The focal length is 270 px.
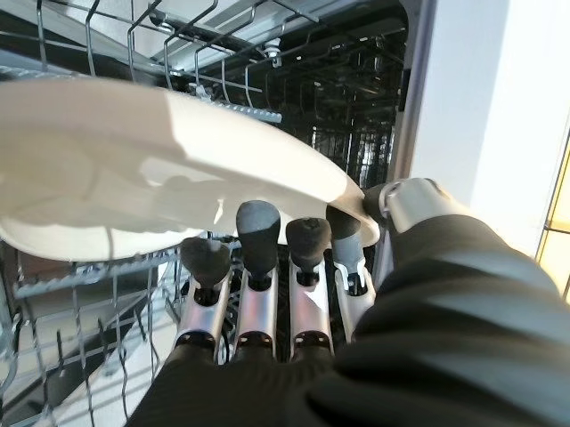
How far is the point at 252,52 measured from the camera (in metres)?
0.363

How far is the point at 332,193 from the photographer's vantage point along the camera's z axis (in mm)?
103

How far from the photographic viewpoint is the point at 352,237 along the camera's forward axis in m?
0.112
